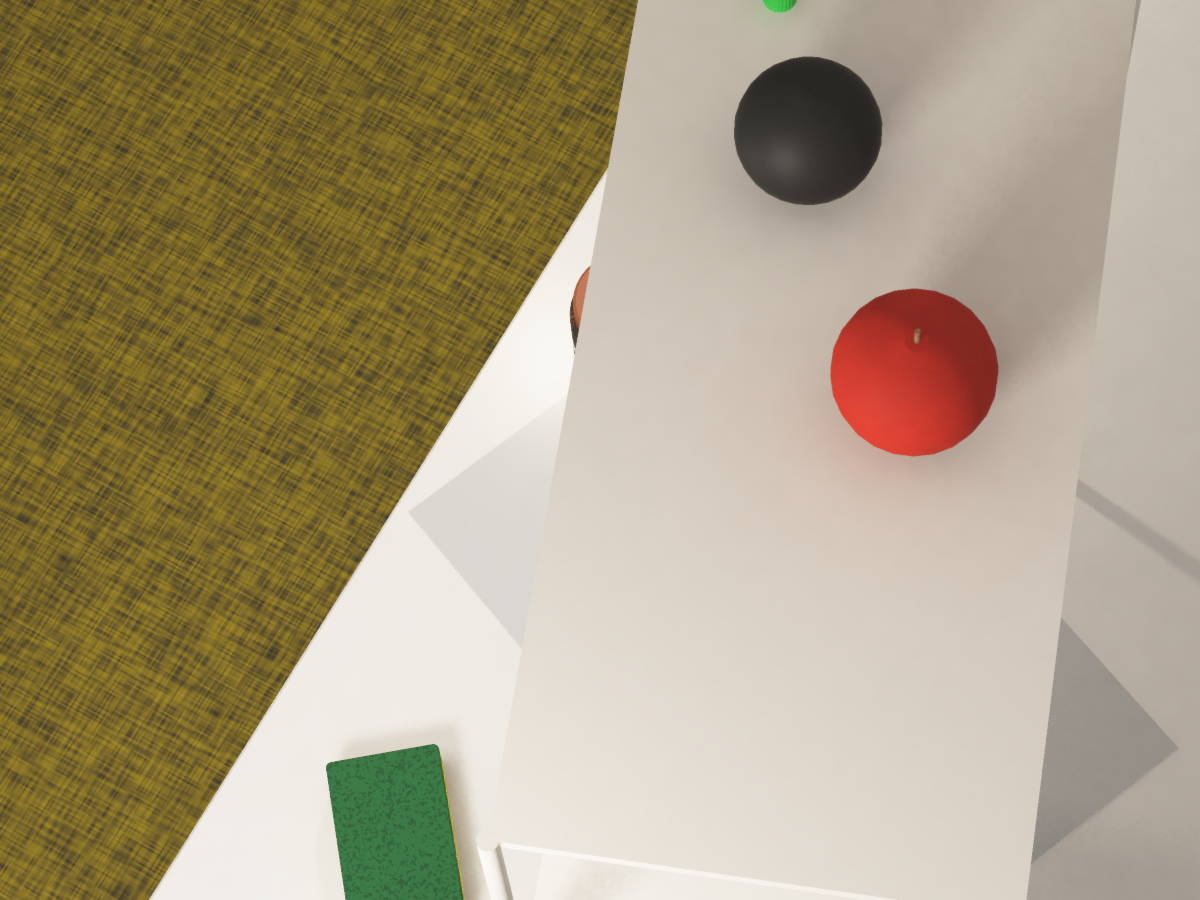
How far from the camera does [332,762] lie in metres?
2.284

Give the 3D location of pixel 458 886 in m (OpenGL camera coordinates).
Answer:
(-0.086, -0.266, -2.250)

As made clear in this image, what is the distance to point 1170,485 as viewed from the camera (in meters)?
2.368

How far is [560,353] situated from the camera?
2421 mm

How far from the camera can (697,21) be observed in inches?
67.77

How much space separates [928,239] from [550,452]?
0.749 meters

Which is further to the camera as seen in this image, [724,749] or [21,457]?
[21,457]

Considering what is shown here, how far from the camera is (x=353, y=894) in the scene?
7.387ft

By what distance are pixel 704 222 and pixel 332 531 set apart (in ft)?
4.609

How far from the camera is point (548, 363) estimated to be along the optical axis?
2.419 meters

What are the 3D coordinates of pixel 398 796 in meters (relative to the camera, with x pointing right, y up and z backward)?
(-0.124, -0.213, -2.274)

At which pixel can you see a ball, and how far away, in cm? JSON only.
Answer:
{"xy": [808, 130], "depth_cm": 162.6}

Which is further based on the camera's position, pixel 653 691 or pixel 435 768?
pixel 435 768

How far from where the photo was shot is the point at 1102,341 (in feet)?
7.900

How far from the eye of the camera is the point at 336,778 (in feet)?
7.481

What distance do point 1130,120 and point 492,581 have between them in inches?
20.94

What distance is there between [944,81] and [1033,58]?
43 millimetres
